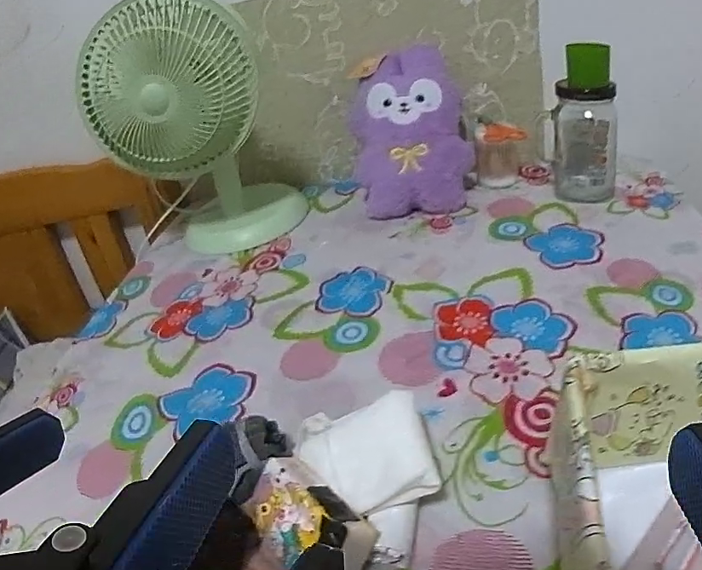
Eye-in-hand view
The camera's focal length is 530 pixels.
<question>Is the point at (169, 204) less than 40 inches out from the lens? Answer yes or no.</question>
<answer>Yes</answer>
<question>Estimate the distance from the camera to the point at (127, 43). Use inches.</question>
<answer>Somewhere near 18.4 inches.</answer>
<question>Give me the depth of the point at (527, 297). Use inches.</question>
<answer>17.4 inches from the camera.</answer>
